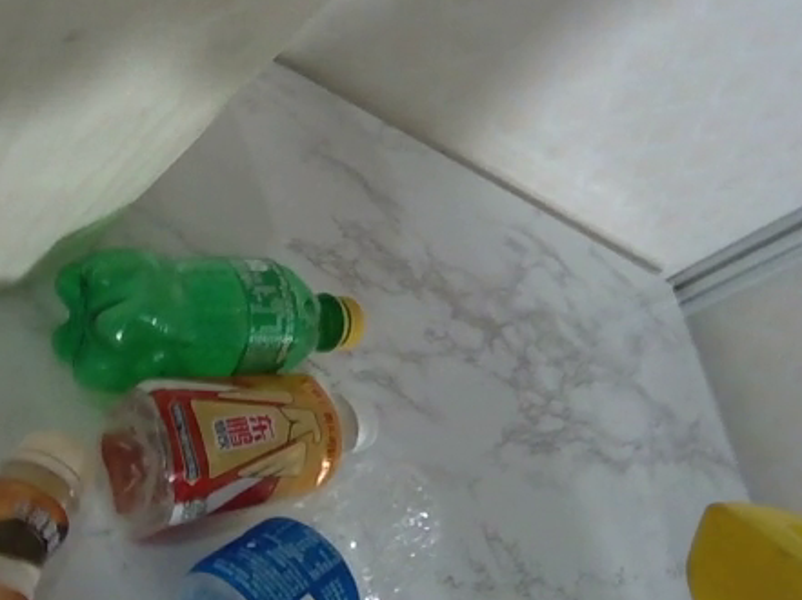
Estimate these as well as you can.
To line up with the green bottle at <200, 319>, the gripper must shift left.
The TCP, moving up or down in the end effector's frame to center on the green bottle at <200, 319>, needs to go 0.08 meters down.
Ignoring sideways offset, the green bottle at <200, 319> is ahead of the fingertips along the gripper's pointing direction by 0.19 meters.
